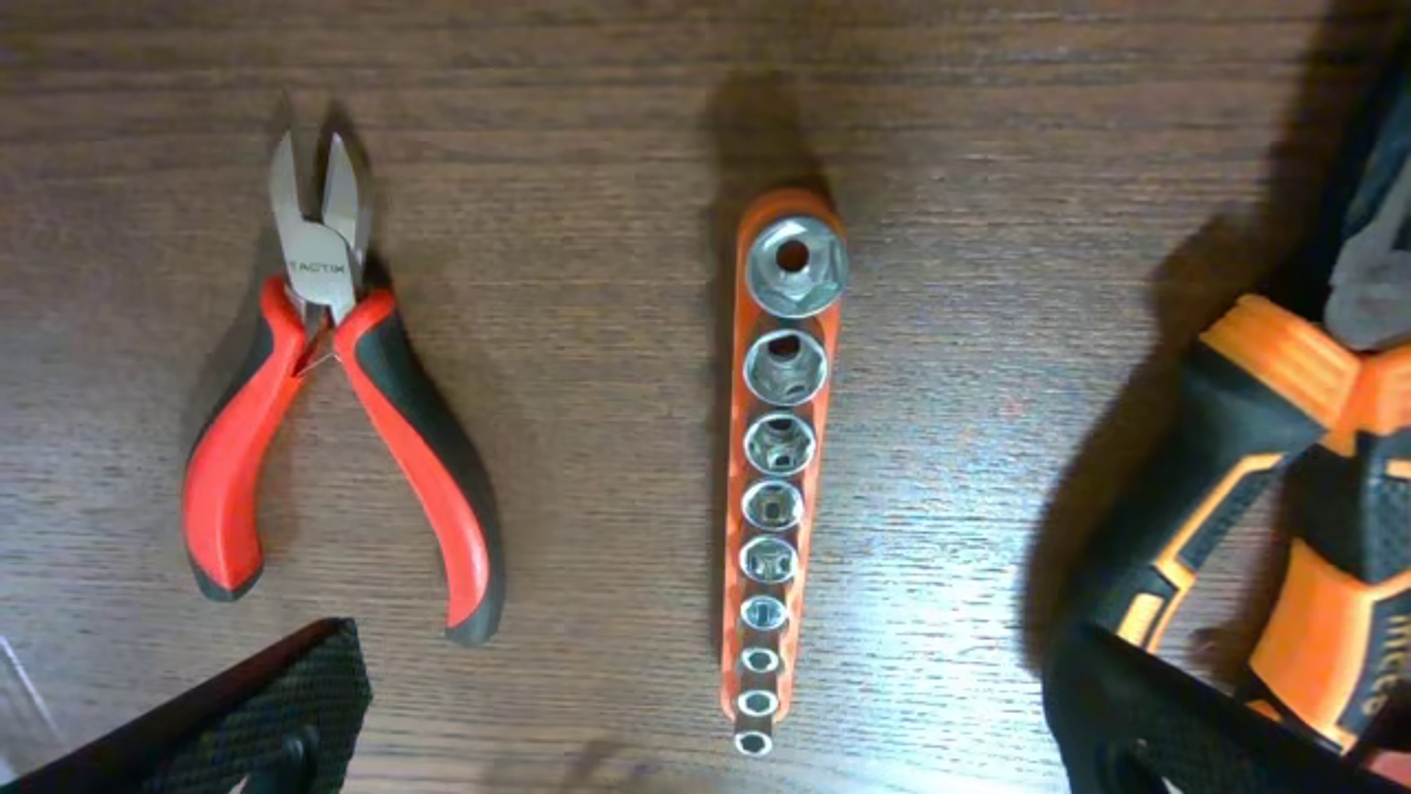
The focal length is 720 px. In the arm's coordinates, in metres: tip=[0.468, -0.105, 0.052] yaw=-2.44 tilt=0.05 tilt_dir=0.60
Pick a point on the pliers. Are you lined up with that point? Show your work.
Pliers: pixel (316, 294)
Where the gripper would land: (715, 445)
Error right in the image ≈ -0.073 m
Error up in the image ≈ 0.033 m
Image right, in the arm's axes = (cos(yaw), sin(yaw)) = (cos(-2.44), sin(-2.44)) = (-0.764, -0.645)
Image up, in the arm's axes = (-sin(yaw), cos(yaw)) = (0.645, -0.764)
Move = error right · image right + error up · image up = -0.073 · (-0.764, -0.645) + 0.033 · (0.645, -0.764) = (0.077, 0.022) m
Goal = tip + move = (0.468, -0.105) + (0.077, 0.022) = (0.545, -0.083) m
Length of the move = √(0.077² + 0.022²) = 0.080 m
Lined up (within 0.02 m)? 0.080 ≥ 0.02, so no
